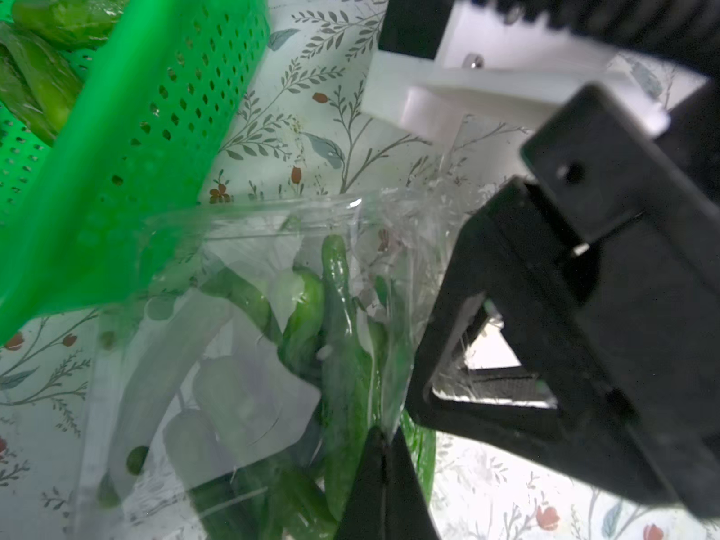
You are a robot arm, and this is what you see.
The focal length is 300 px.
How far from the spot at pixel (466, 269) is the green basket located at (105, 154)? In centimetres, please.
12.8
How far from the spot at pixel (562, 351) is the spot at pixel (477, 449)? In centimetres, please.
12.0
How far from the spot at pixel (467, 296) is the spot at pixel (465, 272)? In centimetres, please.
0.7
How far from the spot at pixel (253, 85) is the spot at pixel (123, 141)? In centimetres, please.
10.7
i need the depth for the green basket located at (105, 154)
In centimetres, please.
11.2
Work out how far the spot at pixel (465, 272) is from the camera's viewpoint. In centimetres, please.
8.5
